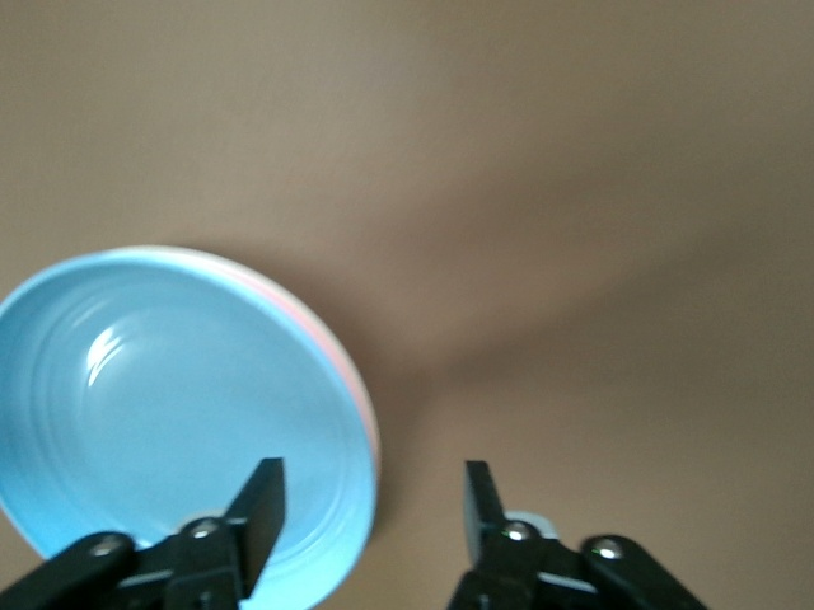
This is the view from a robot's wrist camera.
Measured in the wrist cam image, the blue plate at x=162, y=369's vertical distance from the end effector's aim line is 0.019m up.
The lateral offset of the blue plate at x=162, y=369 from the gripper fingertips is 0.113m to the left.
